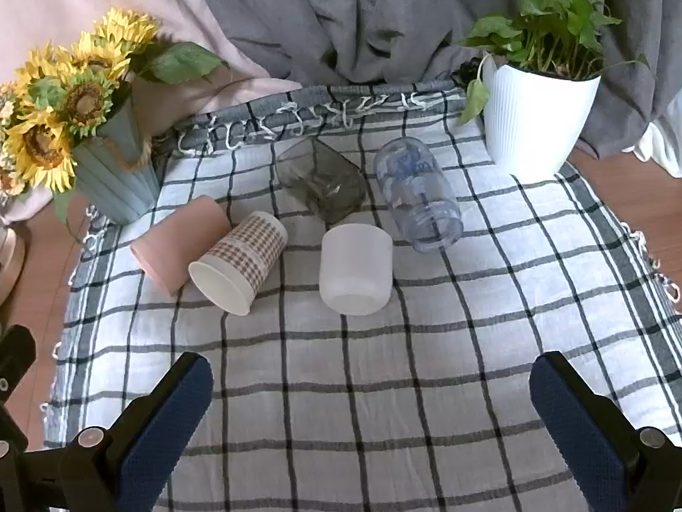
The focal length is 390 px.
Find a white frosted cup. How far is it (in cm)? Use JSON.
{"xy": [357, 268], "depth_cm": 32.7}
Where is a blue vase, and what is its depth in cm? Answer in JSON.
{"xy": [114, 177], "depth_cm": 40.8}
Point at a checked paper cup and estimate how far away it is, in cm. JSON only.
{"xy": [240, 262], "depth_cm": 34.1}
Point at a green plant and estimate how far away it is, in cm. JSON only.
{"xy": [540, 121], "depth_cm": 37.2}
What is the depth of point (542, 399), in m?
0.093
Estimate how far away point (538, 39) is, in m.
0.344
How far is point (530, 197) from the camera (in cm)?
43.3
